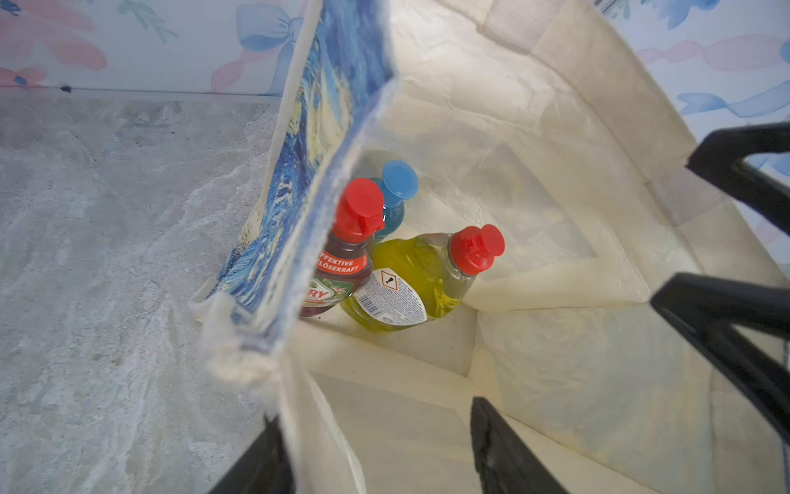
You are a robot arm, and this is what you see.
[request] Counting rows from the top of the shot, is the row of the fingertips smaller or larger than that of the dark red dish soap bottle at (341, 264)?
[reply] larger
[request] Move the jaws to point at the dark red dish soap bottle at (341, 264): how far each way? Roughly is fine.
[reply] 3 cm left; 1 cm up
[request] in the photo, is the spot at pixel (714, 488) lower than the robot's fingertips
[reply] yes
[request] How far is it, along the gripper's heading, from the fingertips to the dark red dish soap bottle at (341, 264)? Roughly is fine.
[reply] roughly 8 cm
